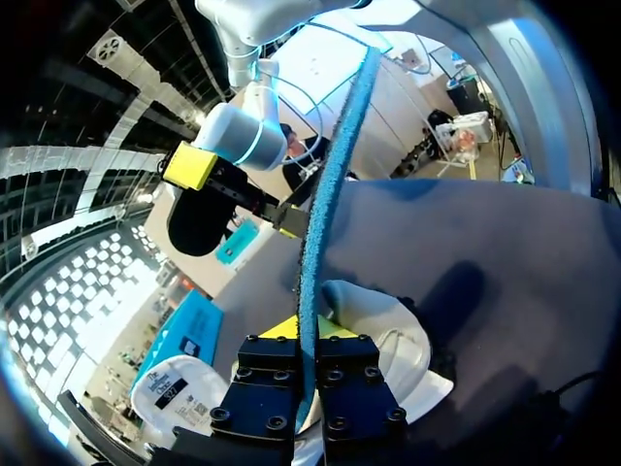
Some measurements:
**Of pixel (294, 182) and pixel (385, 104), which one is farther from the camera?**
Pixel (385, 104)

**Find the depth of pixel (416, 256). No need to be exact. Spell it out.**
Twenty-three centimetres

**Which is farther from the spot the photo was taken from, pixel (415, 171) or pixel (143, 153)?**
Pixel (143, 153)

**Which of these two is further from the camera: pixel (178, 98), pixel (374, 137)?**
Pixel (178, 98)

